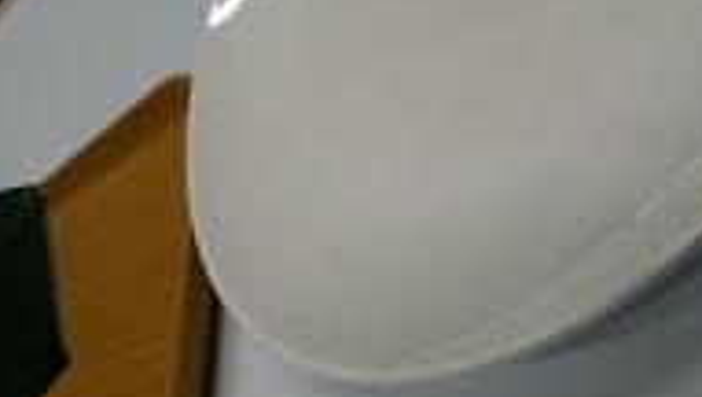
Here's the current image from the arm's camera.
From the camera, how far is the plate @ (571, 23)? In millimeters, please. Reply in plain English. -> The distance from the camera to the plate @ (571, 23) comes out to 149 mm.
Which is the more distant of the surface at (512, 303) and the surface at (244, 86)? Reply in plain English. -> Looking at the surface at (512, 303) and the surface at (244, 86), the one further back is the surface at (244, 86).
How much is the distance from the surface at (244, 86) to the plate @ (571, 23)? In millimeters, please. Reply in plain English. -> A string stretched from the surface at (244, 86) to the plate @ (571, 23) would measure 108 mm.
Estimate the camera's range to the surface at (600, 71). In millimeters, please. Reply in plain English. -> The range from the camera to the surface at (600, 71) is 139 mm.
Please tell me the depth of the surface at (553, 340) as seen from the camera. In millimeters, please. Reply in plain English. -> From the viewpoint of this photo, the surface at (553, 340) is 116 mm away.
How far apart, point to point, are the surface at (553, 340) and the surface at (512, 303)? In millimeters, please. Reply in plain English. -> The surface at (512, 303) lies at a distance from the surface at (553, 340) of about 13 mm.
Estimate the camera's range to the surface at (549, 273). In millimeters, please. Reply in plain English. -> The distance between the lens and the surface at (549, 273) is 127 mm.
